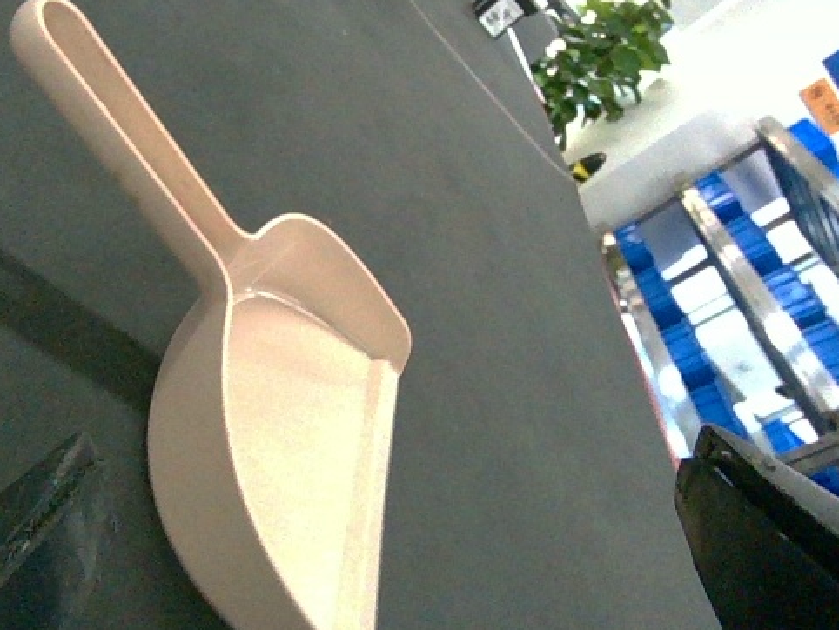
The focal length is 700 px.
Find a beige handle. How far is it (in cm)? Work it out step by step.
Pixel: (61, 49)
Opposite edges: (23, 3), (229, 260)
Size in pixels = sqrt((229 - 23)^2 + (260 - 3)^2) = 329 px
Real size ≈ 12.1 cm
Depth = focal length * real size / size in pixels = 700 * 12.1 / 329 = 25.7 cm
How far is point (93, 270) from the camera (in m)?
0.33
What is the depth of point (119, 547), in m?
0.26
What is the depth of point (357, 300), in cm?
42.4
